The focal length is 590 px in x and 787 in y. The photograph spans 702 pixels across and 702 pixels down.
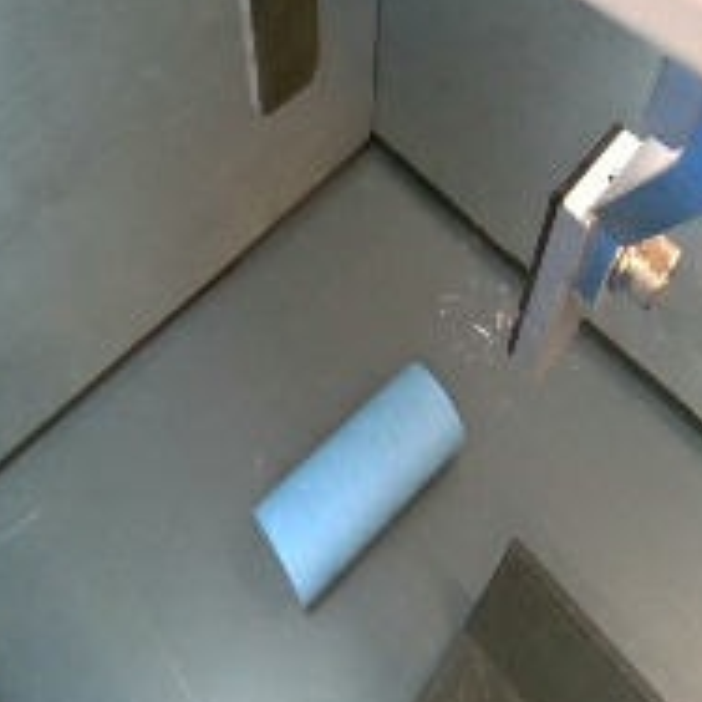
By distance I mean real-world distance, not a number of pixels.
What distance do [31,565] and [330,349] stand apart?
0.17 meters

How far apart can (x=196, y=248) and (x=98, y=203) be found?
0.184 ft

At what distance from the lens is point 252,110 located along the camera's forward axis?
1.166 ft

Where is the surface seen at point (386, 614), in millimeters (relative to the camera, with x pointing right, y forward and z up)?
(17, 276, -92)

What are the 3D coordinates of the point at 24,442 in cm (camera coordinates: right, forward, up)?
(-17.6, 31.6, -3.7)

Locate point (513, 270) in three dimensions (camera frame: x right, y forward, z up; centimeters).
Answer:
(10.1, 36.0, 3.8)

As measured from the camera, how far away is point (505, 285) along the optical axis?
356mm

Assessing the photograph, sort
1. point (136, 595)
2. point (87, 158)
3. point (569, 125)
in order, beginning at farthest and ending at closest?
point (569, 125) > point (87, 158) > point (136, 595)

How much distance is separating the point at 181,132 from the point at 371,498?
0.629 ft

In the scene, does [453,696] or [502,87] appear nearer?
[453,696]

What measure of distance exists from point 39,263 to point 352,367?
0.564 feet

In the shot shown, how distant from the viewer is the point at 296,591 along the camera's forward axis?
0.925ft

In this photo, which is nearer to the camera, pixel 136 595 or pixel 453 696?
pixel 453 696

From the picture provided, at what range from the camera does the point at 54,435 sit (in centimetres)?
31.9

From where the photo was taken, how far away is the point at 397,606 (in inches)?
10.93

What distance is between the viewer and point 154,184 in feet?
1.08

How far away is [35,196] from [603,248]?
29.0 cm

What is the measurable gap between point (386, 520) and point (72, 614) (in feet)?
0.50

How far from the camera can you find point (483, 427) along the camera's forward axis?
31.6cm

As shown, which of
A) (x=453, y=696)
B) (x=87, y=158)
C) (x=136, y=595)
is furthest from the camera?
(x=87, y=158)

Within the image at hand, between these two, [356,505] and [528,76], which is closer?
[356,505]

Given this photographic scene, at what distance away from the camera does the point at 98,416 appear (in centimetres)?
32.3

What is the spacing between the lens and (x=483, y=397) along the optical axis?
324 mm
